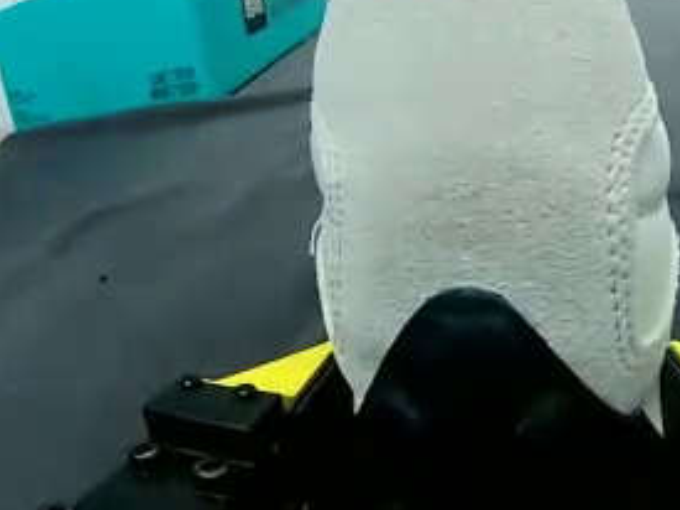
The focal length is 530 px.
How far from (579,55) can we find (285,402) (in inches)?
2.89

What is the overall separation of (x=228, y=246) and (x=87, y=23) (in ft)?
1.095

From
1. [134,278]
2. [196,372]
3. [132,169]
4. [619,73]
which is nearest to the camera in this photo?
[619,73]

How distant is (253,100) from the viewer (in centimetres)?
41.3

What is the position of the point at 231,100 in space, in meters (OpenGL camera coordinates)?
(-0.096, 0.122, -0.420)

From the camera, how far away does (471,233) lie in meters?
0.078

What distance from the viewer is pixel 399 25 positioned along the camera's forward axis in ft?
0.251

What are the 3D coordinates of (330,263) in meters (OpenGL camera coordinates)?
(-0.002, -0.002, -0.091)

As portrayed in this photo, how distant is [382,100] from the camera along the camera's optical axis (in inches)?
3.16

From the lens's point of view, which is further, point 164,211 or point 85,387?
point 164,211

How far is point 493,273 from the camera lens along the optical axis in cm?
7.8

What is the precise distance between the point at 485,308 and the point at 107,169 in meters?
0.338

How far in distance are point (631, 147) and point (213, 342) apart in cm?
15.2

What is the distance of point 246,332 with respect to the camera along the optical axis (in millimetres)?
184

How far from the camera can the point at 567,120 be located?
0.230 ft

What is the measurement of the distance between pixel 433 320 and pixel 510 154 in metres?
0.028

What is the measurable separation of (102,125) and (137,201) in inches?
8.23

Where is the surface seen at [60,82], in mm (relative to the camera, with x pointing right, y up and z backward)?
(-300, 150, -465)

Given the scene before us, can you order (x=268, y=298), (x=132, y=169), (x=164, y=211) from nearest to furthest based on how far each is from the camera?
(x=268, y=298) < (x=164, y=211) < (x=132, y=169)

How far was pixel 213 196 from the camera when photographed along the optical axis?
0.281 m

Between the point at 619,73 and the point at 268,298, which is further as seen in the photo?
the point at 268,298

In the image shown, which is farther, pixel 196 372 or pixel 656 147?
pixel 196 372

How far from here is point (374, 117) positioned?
0.081 m
